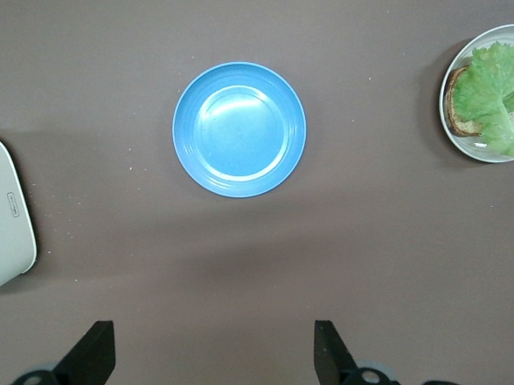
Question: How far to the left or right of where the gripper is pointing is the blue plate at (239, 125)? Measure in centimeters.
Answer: 1.3 cm to the right

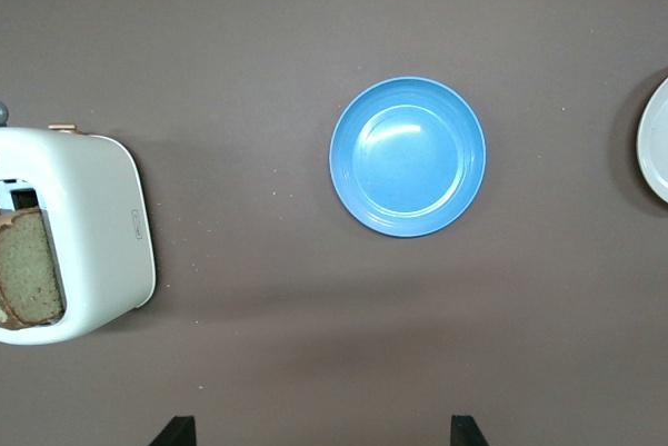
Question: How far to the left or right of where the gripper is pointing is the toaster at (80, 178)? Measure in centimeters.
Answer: 27.2 cm to the left

